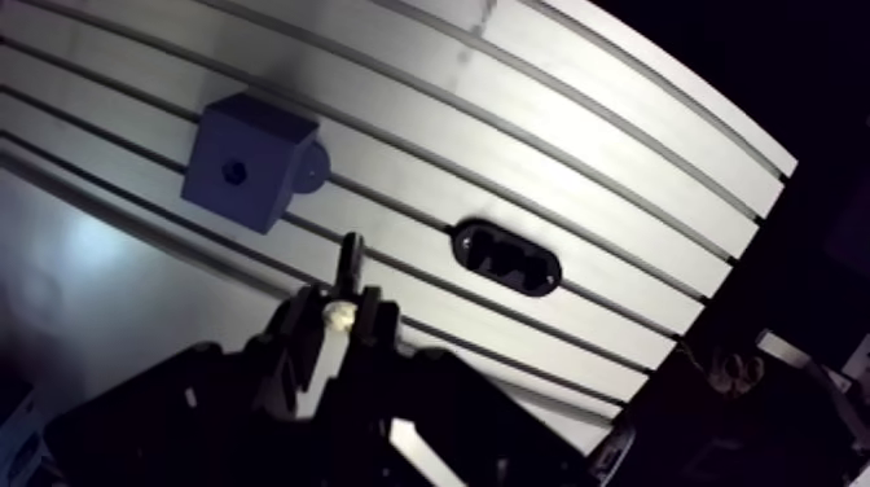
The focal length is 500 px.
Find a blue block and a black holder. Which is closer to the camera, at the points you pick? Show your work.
Blue block: pixel (246, 162), depth ≈ 33.4 cm
Black holder: pixel (508, 257), depth ≈ 41.9 cm
Comparison: 33.4 < 41.9
Closer: blue block
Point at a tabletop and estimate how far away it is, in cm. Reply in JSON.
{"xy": [623, 169], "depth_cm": 39.8}
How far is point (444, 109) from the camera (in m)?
0.381
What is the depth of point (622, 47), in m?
0.349
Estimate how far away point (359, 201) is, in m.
0.422
